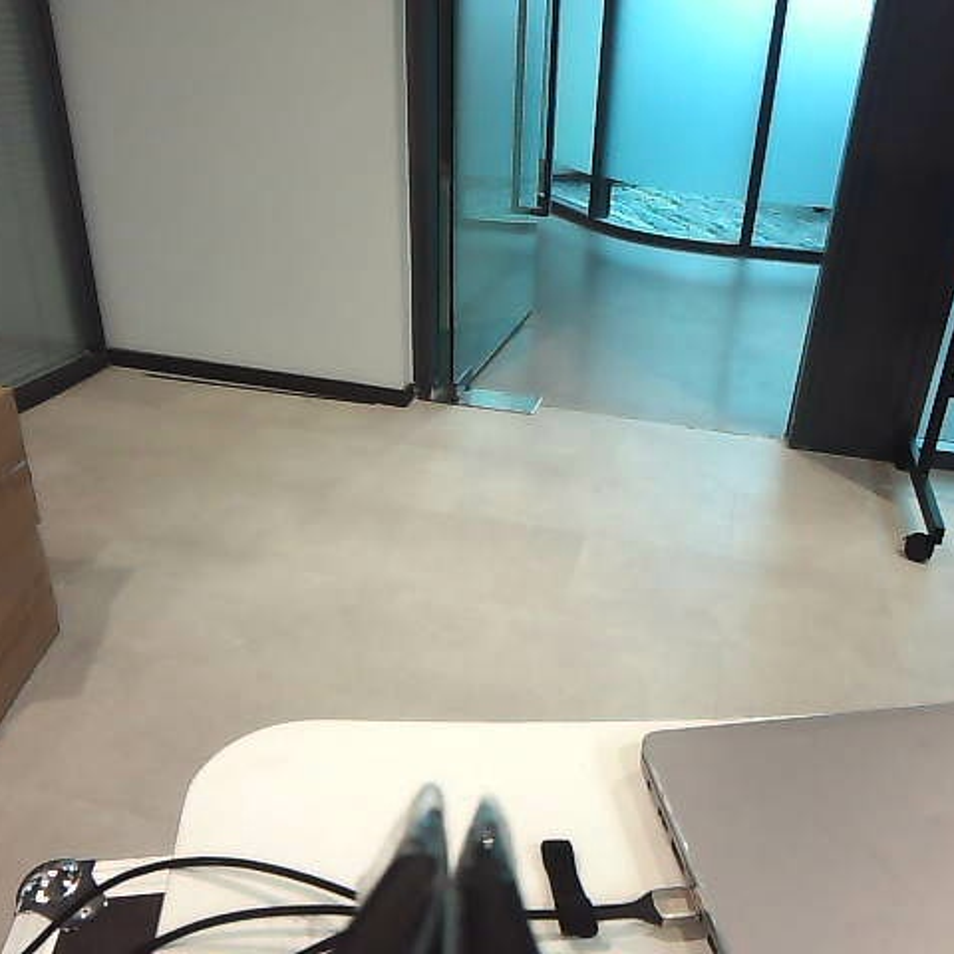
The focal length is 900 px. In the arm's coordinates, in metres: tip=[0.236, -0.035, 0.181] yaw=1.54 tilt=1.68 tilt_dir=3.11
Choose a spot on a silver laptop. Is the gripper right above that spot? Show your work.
Silver laptop: at (925, 833)
Spot straight below the gripper: below the image
Offset right in the image ≈ 0.174 m
Offset up in the image ≈ 0.222 m
Image right, in the arm's axes = (cos(yaw), sin(yaw)) = (cos(1.54), sin(1.54)) = (0.031, 1.000)
Image up, in the arm's axes = (-sin(yaw), cos(yaw)) = (-1.000, 0.031)
Move = offset right × image right + offset up × image up = 0.174 × (0.031, 1.000) + 0.222 × (-1.000, 0.031) = (-0.217, 0.181) m
New position = tip + move = (0.236, -0.035) + (-0.217, 0.181) = (0.019, 0.146) m
Distance to move = √((-0.217)² + 0.181²) = 0.283 m
Lined up (within 0.02 m)? 0.283 ≥ 0.02, so no
